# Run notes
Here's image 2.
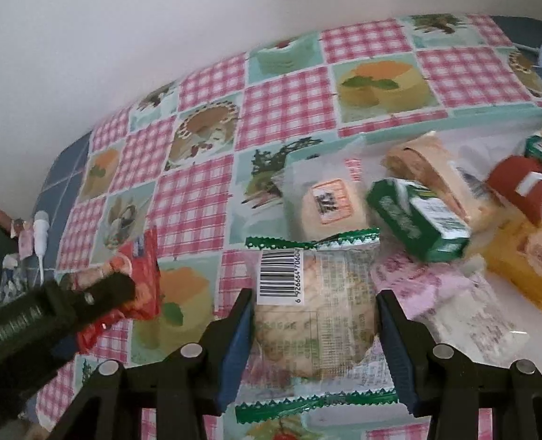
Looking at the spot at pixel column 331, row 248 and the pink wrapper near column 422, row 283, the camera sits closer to the spot at pixel column 331, row 248.
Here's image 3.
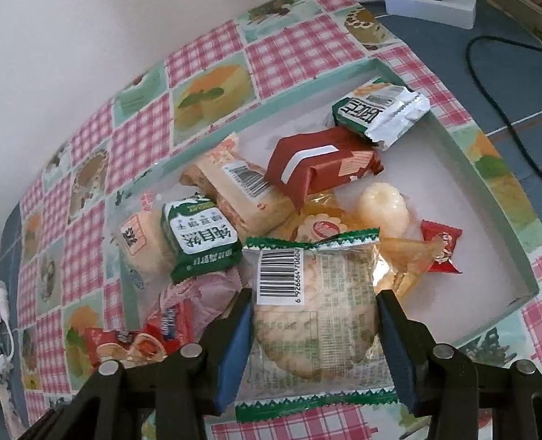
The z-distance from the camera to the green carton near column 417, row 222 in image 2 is 15.7 cm.
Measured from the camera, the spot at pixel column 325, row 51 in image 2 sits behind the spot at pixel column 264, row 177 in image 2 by 5.6 cm.
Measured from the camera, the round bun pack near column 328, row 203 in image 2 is 19.8 cm away.
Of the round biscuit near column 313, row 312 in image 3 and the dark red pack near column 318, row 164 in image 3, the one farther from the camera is the dark red pack.
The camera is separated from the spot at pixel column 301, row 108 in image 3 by 25.0 cm.
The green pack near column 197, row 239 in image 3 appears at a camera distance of 18.1 cm.
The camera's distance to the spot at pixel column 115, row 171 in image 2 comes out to 44.4 cm.
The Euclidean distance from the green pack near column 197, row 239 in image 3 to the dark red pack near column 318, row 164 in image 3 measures 8.8 cm.
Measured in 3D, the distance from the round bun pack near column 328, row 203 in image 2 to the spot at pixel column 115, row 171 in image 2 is 40.2 cm.
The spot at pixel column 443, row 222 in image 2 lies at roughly 15.2 cm from the camera.
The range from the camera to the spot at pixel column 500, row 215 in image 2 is 16.9 cm.
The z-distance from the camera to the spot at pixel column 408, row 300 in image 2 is 15.1 cm.
